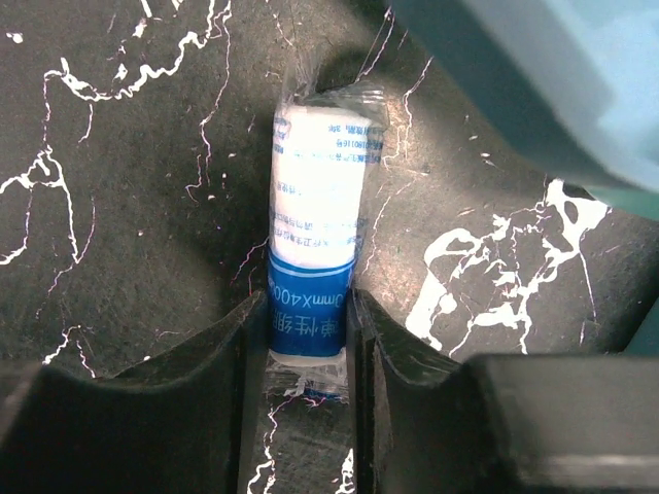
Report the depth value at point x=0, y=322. 15.3 centimeters
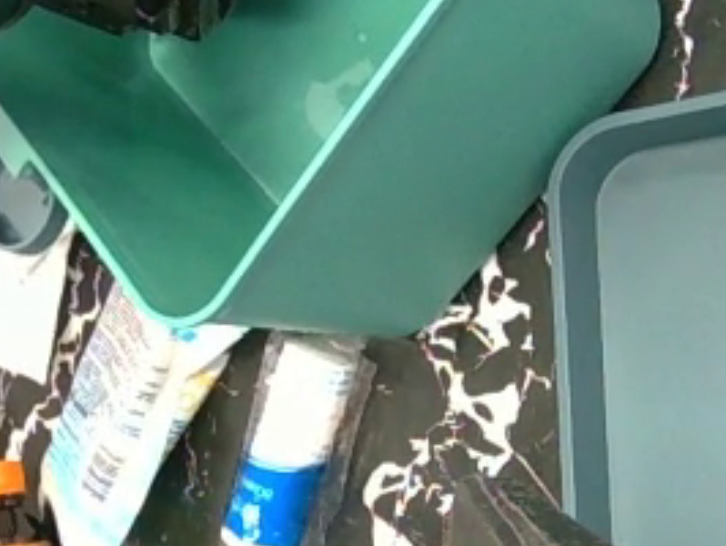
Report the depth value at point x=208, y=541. 44.1 centimeters
